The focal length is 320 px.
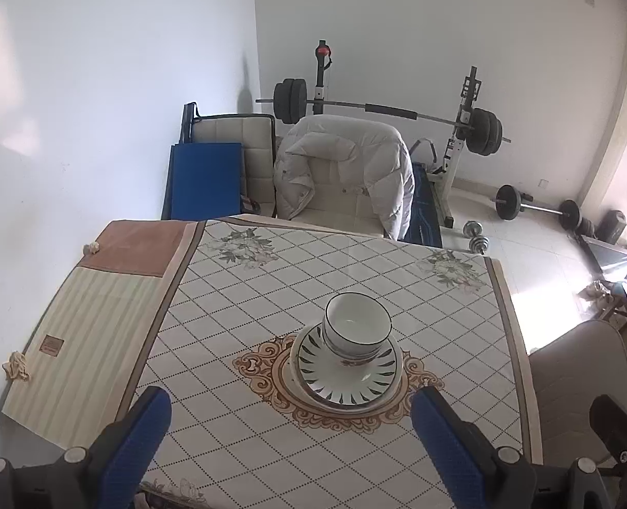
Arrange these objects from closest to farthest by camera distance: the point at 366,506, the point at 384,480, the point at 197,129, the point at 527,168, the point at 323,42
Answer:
the point at 366,506 < the point at 384,480 < the point at 197,129 < the point at 323,42 < the point at 527,168

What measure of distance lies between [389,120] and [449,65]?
25.92 inches

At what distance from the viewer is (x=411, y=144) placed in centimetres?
227.0

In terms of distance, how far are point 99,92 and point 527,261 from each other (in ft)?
8.362

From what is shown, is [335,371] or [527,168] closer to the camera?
[335,371]

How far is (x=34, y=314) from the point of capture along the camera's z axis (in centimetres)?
56.8

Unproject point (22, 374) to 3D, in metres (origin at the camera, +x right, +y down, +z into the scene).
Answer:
(-0.676, 0.252, 0.458)

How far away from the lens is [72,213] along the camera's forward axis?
0.702 meters

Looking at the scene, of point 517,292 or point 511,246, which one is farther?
point 511,246

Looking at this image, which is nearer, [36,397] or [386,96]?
[36,397]

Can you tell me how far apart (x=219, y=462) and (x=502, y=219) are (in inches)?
102.29

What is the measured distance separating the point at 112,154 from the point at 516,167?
2.827 metres

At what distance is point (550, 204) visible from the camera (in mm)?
2395

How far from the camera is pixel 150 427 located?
88 mm

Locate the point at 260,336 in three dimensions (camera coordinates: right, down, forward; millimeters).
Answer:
(-106, 164, 614)

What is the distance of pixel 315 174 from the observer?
51.81 inches

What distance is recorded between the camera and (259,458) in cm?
43.7

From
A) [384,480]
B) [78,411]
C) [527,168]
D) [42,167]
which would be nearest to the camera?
[384,480]

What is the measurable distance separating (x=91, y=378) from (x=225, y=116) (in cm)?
116.9

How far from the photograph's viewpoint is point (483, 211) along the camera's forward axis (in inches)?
90.90

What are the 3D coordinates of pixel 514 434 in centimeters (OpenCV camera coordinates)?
(41.4, 33.6, 46.2)

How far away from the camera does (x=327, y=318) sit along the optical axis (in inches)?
19.34

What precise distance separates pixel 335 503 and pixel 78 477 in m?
0.484
